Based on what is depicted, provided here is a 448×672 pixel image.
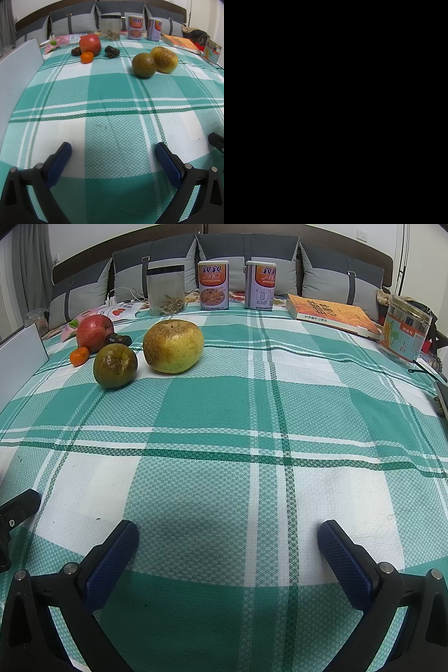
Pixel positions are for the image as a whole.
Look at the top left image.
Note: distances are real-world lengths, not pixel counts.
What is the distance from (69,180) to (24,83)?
24.3 cm

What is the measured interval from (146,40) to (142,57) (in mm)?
339

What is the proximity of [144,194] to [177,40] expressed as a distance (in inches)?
24.63

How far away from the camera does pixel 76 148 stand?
0.11 metres

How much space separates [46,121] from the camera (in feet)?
0.44

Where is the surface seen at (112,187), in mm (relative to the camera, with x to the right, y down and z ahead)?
(0, 73, 84)

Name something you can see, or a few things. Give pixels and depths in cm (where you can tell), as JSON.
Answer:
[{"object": "green-brown round fruit", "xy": [144, 65], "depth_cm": 16.4}, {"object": "white board", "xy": [1, 89]}, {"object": "yellow-brown fruit", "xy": [164, 59], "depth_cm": 17.6}, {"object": "small orange mandarin", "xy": [87, 57], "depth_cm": 22.2}, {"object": "red pomegranate", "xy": [90, 44], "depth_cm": 22.2}]

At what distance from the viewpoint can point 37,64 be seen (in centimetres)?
23.4

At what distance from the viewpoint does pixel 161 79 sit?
190 millimetres

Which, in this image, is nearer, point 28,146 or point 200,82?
point 28,146

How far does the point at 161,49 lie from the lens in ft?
0.58

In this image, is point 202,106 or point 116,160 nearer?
point 116,160

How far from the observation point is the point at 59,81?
0.634 feet

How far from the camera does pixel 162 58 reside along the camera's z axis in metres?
0.18

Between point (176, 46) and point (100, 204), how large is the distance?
56.7 cm

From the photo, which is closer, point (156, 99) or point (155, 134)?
point (155, 134)

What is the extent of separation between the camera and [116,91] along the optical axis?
16.6 cm

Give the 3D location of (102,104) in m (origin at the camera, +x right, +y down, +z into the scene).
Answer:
(-0.014, -0.010, 0.149)
